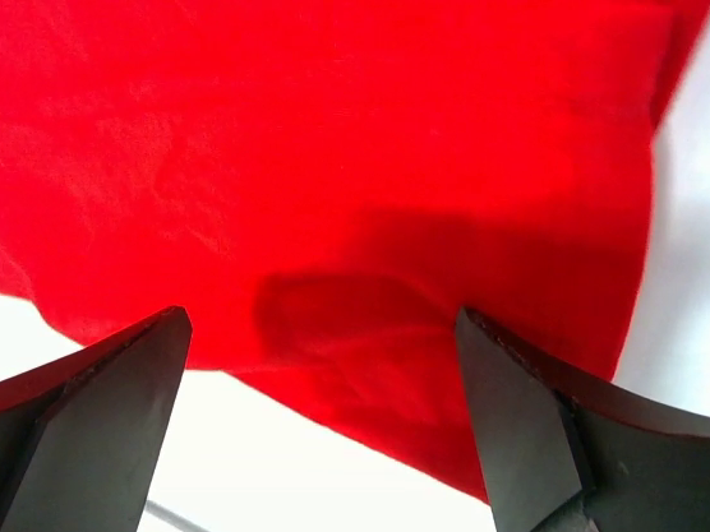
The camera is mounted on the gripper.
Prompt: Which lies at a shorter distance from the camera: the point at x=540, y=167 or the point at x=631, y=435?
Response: point at x=631, y=435

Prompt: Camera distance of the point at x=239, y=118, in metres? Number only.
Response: 0.147

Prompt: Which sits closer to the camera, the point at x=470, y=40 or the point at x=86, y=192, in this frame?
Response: point at x=470, y=40

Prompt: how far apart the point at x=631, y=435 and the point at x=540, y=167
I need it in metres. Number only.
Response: 0.073

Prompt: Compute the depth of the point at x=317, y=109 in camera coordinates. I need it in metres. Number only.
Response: 0.137

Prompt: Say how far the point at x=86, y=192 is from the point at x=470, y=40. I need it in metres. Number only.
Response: 0.156

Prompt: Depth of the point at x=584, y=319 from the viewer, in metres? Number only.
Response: 0.131

